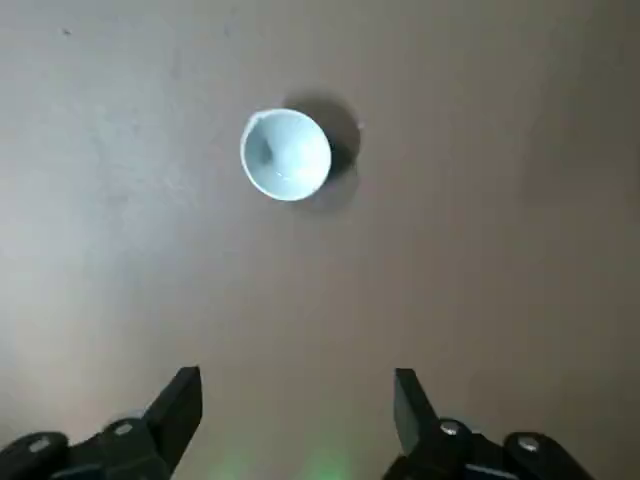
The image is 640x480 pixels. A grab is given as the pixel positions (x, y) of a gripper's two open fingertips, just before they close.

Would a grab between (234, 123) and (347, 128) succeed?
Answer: Yes

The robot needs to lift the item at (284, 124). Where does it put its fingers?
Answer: [[246, 106], [331, 191]]

